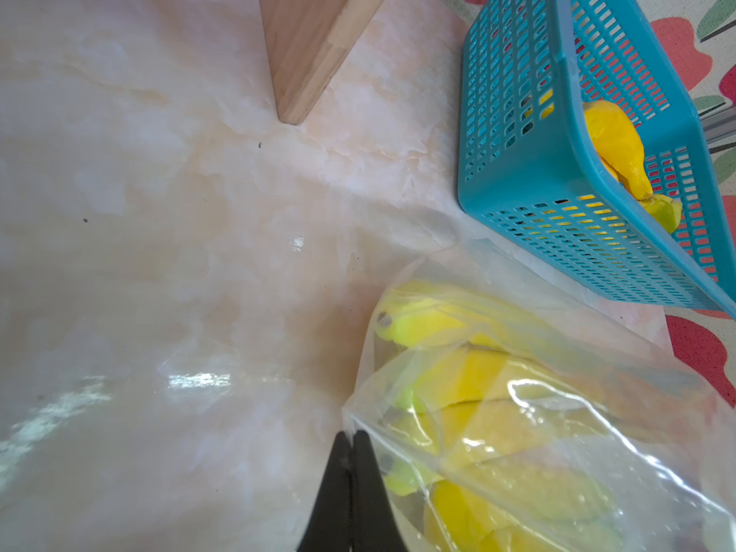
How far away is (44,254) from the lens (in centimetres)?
11.0

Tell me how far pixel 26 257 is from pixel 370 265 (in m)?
0.157

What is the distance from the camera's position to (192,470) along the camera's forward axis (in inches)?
4.94

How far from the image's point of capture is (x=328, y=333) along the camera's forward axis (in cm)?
17.3

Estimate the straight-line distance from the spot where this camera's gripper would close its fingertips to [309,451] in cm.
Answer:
7.2

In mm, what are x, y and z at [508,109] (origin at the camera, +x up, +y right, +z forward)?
(109, 97, 219)

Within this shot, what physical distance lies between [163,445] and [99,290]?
6.4cm

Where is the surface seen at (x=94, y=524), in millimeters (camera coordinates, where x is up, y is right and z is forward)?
(-83, -98, 106)

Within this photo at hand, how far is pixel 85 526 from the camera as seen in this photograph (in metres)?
0.105

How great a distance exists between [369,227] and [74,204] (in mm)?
146

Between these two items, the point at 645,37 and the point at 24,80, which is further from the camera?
the point at 645,37

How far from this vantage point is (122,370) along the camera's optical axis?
0.118 meters

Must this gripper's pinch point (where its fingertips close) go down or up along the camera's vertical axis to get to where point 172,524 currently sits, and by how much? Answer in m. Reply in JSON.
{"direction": "down", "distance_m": 0.043}

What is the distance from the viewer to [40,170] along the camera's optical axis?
11.4cm

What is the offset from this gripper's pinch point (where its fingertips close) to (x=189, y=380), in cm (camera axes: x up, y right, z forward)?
(0.6, -7.3, 3.5)

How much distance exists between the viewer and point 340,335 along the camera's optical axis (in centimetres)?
17.6

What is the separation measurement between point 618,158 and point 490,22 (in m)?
0.184

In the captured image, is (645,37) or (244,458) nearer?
(244,458)

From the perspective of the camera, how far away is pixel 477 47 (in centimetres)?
27.9

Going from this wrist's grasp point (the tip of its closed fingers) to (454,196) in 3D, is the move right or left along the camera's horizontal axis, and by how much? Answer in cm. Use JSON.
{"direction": "right", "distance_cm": 7.7}

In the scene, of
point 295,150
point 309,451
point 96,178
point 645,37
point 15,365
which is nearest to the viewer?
point 15,365

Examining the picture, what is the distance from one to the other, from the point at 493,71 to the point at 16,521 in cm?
34.6

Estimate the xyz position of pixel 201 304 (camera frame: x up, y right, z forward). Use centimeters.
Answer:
(-1.2, -7.7, 13.8)

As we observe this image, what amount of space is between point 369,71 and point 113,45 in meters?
0.160

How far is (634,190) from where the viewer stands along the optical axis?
0.350 metres

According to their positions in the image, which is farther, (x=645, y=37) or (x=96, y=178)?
(x=645, y=37)

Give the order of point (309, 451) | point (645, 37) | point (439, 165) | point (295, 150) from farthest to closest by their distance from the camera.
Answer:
point (645, 37) → point (439, 165) → point (295, 150) → point (309, 451)
